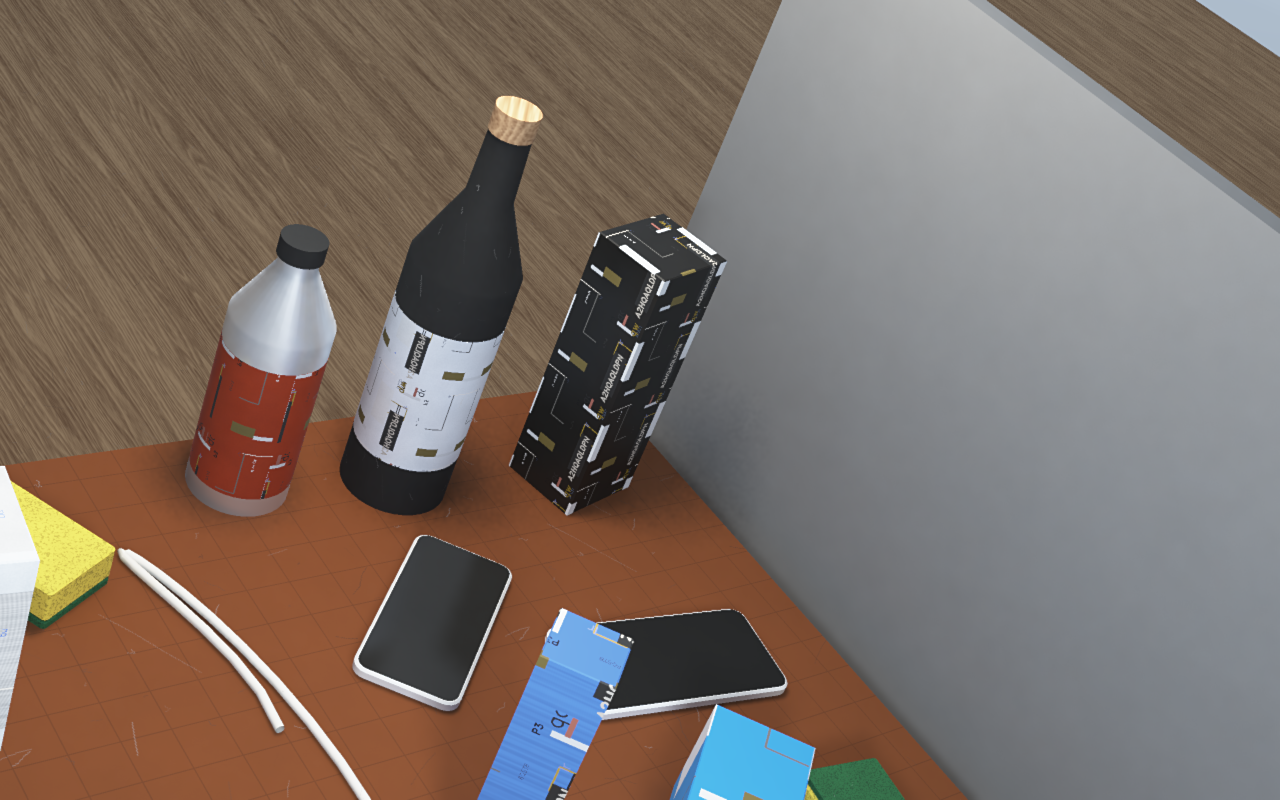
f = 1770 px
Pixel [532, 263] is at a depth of 2.81 meters.
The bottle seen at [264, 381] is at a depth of 1.10 meters.
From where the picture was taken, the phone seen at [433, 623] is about 1.13 meters away.
